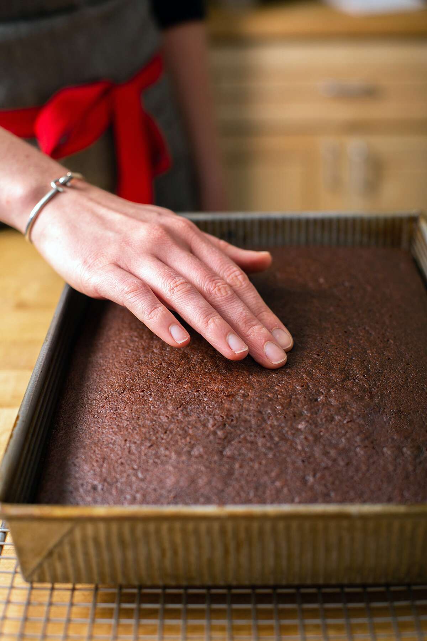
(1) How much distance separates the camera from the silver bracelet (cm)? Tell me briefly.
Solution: Somewhere near 67.6 centimetres.
